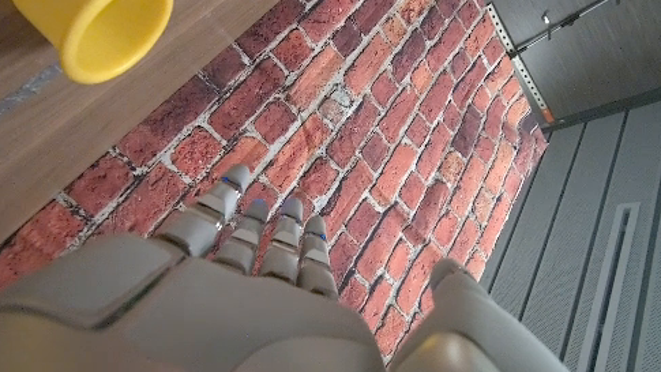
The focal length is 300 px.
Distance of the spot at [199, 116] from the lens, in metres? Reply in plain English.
Along the camera's viewing axis, the spot at [199, 116] is 0.552 metres out.

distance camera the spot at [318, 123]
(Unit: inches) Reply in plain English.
Seen from the camera, the spot at [318, 123] lies at a depth of 26.1 inches.

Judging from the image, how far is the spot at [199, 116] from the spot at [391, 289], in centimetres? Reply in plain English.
The 3D distance between the spot at [199, 116] and the spot at [391, 289] comes to 53.5 centimetres.

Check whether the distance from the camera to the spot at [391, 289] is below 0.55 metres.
No

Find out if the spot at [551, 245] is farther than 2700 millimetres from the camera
No

